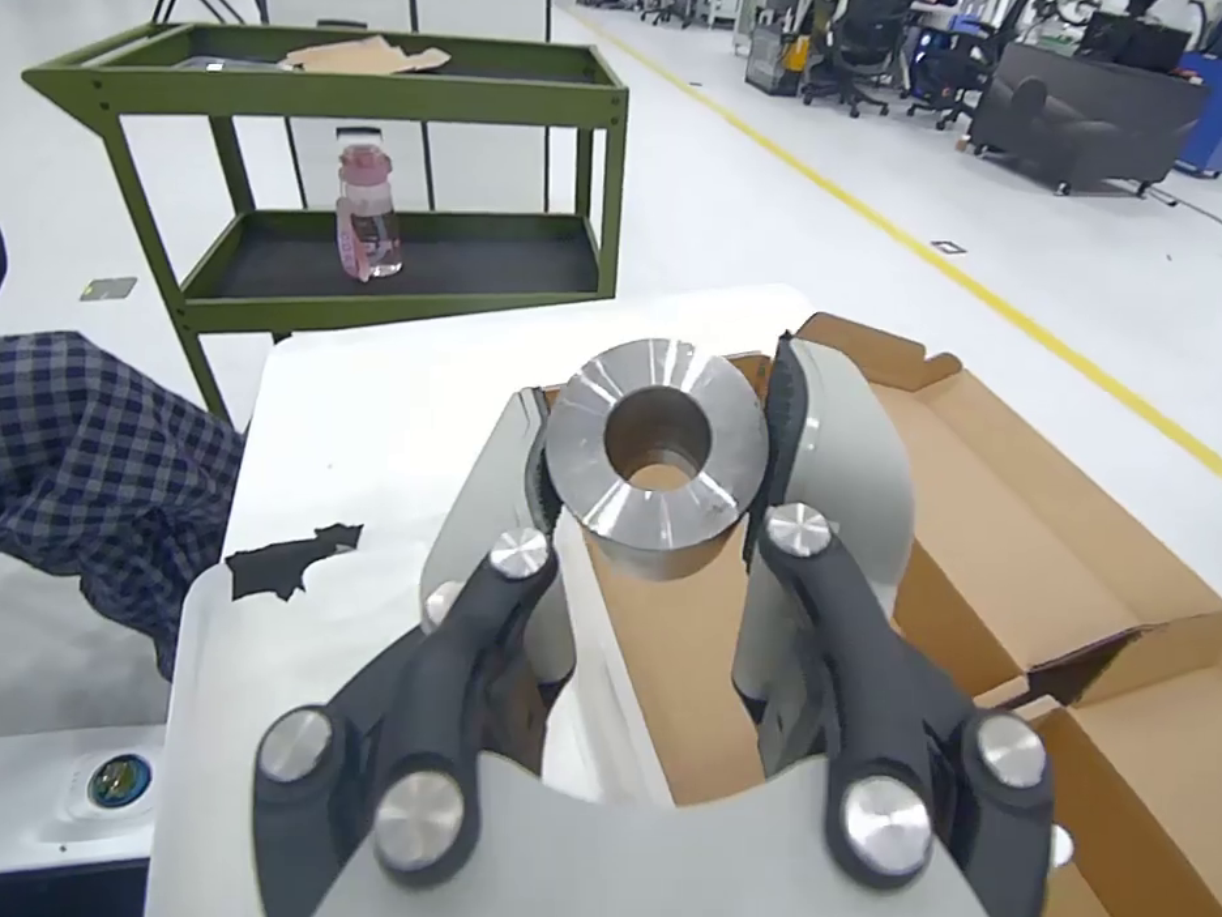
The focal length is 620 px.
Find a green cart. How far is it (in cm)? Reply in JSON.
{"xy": [269, 272], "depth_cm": 102.3}
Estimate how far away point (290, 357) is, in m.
0.597
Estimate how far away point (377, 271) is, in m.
1.072
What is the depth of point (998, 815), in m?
0.061
